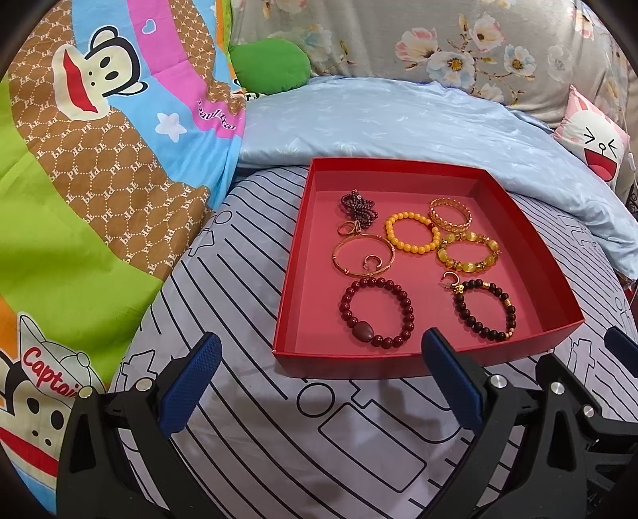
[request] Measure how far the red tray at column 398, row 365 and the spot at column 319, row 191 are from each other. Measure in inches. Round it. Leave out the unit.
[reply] 9
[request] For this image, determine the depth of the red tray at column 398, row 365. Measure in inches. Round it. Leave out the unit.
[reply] 5
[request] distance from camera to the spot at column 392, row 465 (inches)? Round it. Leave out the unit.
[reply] 4
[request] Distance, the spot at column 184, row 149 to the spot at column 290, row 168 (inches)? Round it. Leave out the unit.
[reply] 7
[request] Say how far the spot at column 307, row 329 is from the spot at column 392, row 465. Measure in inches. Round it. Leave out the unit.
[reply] 5
